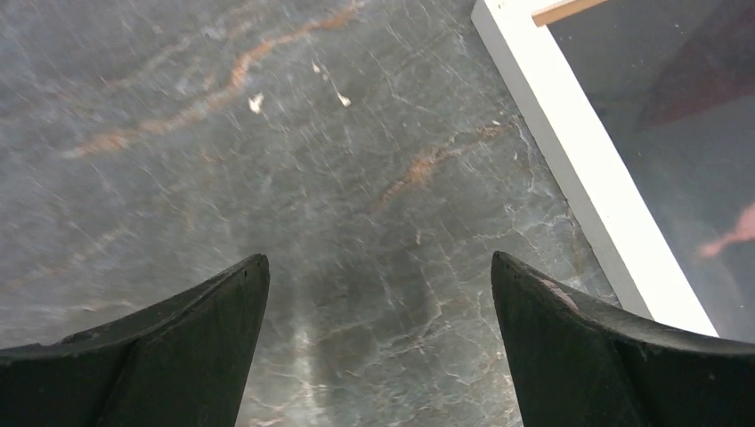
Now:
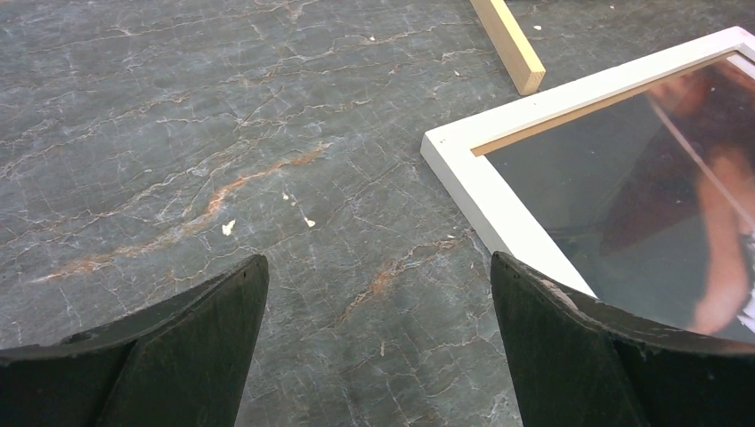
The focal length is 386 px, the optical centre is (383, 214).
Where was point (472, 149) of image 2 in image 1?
[534, 17]
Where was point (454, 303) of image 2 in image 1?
[493, 196]
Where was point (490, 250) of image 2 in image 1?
[537, 141]
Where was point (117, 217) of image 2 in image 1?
[134, 87]
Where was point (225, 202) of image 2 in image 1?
[250, 73]
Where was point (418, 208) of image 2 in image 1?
[463, 88]
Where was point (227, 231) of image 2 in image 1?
[255, 108]
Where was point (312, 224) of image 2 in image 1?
[346, 103]
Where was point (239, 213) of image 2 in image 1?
[267, 86]
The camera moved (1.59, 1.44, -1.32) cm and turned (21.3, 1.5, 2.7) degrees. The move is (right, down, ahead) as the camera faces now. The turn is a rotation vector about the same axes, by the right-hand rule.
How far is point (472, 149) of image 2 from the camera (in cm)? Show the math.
In image 1: (534, 17)
Lens distortion: small
Without the rotation = (534, 17) rotated by (-21.3, -1.5, -2.7) degrees = (502, 170)
Disparity in x = 502 - 472 = 30 px
Pixels from centre = 502 - 383 = 119 px
Depth = (focal length · move right - pixels from centre · move ahead) / disparity = (386 · 1.59 - 119 · (-1.32)) / 30 = (613.74 - (-157.08)) / 30 = 770.82 / 30 = 25.7 cm
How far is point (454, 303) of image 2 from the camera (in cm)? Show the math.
In image 1: (493, 196)
Lens distortion: small
Without the rotation = (493, 196) rotated by (-21.3, -1.5, -2.7) degrees = (490, 338)
Disparity in x = 490 - 454 = 36 px
Pixels from centre = 490 - 383 = 107 px
Depth = (focal length · move right - pixels from centre · move ahead) / disparity = (386 · 1.59 - 107 · (-1.32)) / 36 = (613.74 - (-141.24)) / 36 = 754.98 / 36 = 21.0 cm
